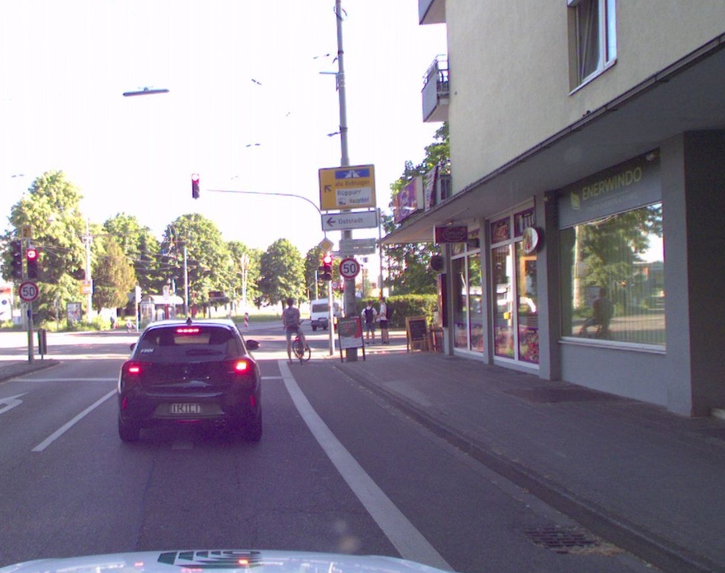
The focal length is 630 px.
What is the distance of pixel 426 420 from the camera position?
8506 mm

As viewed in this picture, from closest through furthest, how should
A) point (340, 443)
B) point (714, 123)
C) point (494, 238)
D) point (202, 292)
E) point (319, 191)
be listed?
point (340, 443)
point (714, 123)
point (494, 238)
point (319, 191)
point (202, 292)

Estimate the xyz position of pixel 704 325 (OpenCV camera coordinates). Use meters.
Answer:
(3.61, 0.46, 8.23)

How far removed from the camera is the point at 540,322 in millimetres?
12049

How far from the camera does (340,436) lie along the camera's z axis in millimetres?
7612

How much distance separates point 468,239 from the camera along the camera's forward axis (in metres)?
15.5

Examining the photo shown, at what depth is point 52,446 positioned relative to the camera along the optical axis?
6394mm

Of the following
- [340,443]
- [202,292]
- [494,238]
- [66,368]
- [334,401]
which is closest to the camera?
[340,443]

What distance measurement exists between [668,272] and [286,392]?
5.97m

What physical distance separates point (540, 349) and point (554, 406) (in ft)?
10.8

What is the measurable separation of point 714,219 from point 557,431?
3013 millimetres

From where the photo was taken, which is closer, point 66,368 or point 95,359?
point 66,368

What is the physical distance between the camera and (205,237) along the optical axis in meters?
72.5

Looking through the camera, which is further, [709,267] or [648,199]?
[648,199]

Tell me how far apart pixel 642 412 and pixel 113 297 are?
5787 centimetres

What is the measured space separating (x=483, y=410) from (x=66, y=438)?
532cm

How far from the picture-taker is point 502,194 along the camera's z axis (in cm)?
1183

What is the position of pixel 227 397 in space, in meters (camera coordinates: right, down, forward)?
(-1.55, 1.23, 6.88)

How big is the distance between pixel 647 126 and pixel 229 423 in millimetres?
5616

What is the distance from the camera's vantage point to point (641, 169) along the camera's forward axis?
932 cm

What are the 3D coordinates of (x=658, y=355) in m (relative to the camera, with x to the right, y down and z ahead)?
(3.51, 0.88, 9.12)

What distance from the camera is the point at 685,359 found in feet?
27.2

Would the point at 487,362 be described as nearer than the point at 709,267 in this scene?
No
